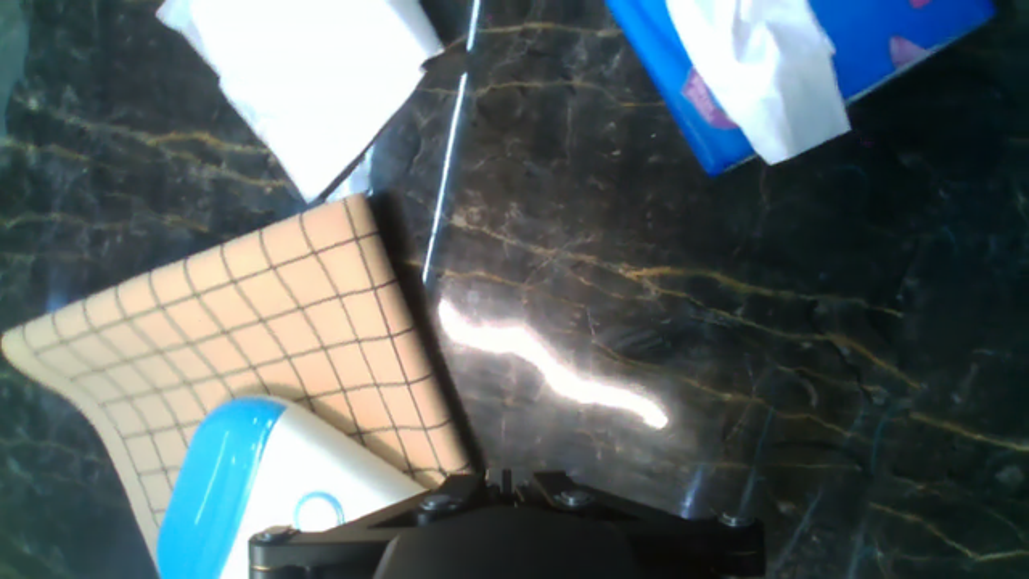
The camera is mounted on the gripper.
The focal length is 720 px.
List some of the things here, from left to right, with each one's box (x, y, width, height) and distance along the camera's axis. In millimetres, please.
- beige checkered cloth: [3, 198, 465, 354]; 347 mm
- white paper napkin: [158, 0, 284, 201]; 334 mm
- blue tissue pack: [608, 0, 387, 175]; 221 mm
- white paper napkin: [667, 0, 184, 164]; 227 mm

